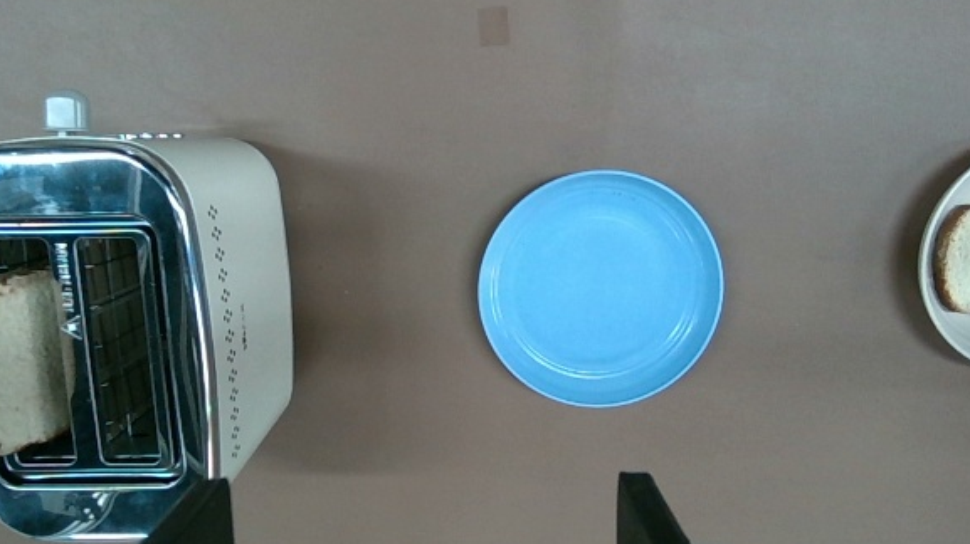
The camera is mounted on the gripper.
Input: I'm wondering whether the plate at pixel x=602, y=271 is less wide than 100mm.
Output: No
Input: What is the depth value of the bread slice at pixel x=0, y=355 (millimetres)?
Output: Its depth is about 358mm.
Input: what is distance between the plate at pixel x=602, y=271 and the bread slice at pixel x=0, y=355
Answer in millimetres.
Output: I'd say 415mm.
